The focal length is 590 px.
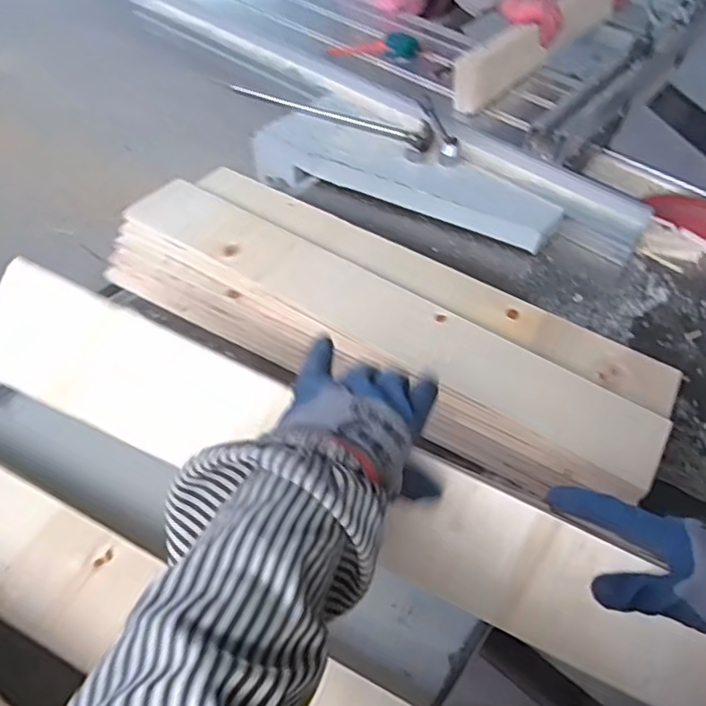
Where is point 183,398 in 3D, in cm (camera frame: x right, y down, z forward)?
(-13.4, 3.5, 48.7)

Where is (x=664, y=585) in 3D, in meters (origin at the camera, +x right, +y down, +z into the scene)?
(0.216, 0.161, 0.400)

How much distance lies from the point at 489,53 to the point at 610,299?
56.3 cm

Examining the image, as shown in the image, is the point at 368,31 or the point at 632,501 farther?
the point at 368,31

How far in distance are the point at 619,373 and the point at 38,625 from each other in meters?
0.594

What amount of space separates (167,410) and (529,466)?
13.95 inches

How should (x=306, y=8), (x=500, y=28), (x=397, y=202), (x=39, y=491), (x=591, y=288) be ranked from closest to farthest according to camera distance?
(x=39, y=491)
(x=591, y=288)
(x=397, y=202)
(x=500, y=28)
(x=306, y=8)

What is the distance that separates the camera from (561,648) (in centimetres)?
42.6

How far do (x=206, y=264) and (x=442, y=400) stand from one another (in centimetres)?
32.6

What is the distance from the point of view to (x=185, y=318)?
772 millimetres

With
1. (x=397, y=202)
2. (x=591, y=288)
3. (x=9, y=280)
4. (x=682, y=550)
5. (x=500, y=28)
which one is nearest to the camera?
(x=682, y=550)

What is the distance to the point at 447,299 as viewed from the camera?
68.7 cm

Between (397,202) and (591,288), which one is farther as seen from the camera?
(397,202)

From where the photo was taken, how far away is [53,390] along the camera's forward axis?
510 mm

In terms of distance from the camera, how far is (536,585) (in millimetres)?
430

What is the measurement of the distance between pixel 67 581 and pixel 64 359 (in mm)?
186

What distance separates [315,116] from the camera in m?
0.978

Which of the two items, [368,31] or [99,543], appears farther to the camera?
[368,31]

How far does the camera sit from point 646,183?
1116 mm

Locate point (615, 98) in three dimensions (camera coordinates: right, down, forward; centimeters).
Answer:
(50.3, -49.0, 107.8)

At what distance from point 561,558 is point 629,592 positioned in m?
0.050

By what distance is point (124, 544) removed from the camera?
0.543 metres

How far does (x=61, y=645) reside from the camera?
1.630 ft
